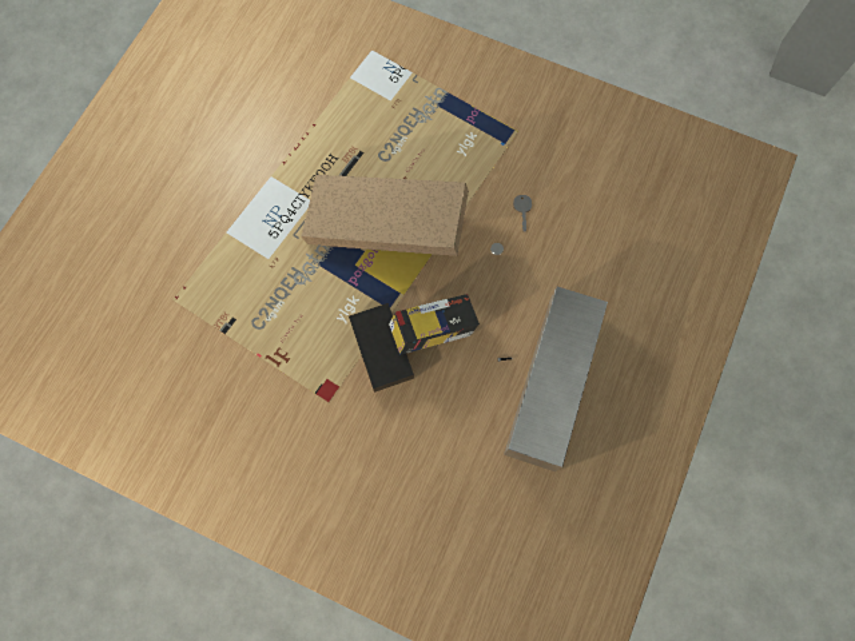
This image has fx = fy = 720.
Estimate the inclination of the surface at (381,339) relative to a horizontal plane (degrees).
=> 0 deg
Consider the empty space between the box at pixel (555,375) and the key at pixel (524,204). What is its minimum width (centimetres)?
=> 11.1 centimetres
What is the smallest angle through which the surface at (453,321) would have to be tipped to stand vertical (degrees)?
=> 76 deg
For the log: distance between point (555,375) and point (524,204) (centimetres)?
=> 28.1 centimetres
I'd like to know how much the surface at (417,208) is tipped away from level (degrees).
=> 12 deg
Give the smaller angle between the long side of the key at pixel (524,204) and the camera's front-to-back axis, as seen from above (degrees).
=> 0 deg
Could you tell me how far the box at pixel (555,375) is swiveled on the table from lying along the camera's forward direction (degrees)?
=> 19 deg
